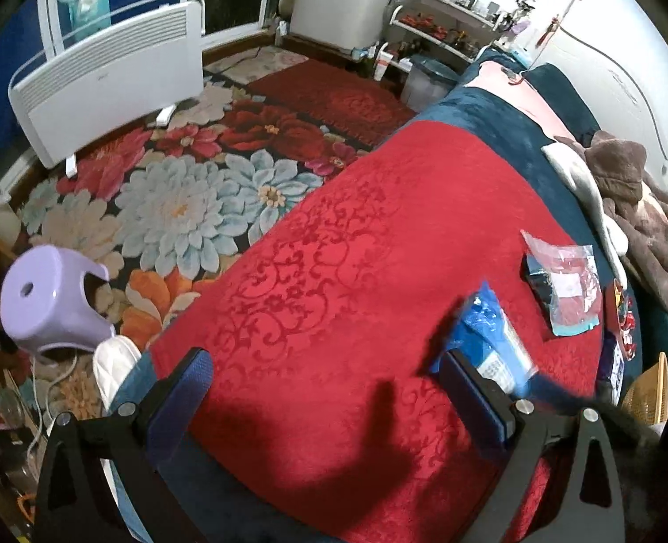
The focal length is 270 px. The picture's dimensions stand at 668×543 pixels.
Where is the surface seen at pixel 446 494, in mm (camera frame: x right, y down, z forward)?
(76, 148, 124)

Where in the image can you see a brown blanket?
(639, 208)

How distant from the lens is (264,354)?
146mm

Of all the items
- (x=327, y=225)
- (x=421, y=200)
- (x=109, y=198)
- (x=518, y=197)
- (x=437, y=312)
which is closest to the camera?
(x=437, y=312)

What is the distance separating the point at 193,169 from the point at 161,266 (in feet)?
1.152

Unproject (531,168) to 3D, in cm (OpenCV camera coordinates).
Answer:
(34.1, -17.8, 35.3)

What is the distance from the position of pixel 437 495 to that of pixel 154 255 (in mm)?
783

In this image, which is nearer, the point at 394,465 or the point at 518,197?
the point at 394,465

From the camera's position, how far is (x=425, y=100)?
1090 millimetres

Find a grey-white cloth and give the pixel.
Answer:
(586, 190)

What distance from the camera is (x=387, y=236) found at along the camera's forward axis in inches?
7.90

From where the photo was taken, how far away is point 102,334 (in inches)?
17.61

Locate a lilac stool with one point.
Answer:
(47, 306)

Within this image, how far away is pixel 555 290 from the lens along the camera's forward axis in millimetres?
206

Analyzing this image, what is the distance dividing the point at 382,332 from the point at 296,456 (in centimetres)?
9.0

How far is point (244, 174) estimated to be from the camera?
80.0 centimetres

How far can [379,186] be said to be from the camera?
23.3cm

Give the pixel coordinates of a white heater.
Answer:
(109, 98)

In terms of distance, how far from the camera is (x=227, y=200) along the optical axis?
2.456ft

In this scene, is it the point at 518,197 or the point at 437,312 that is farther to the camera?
the point at 518,197

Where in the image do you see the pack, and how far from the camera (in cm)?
(494, 345), 12.4 cm

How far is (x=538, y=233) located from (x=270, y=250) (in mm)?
312
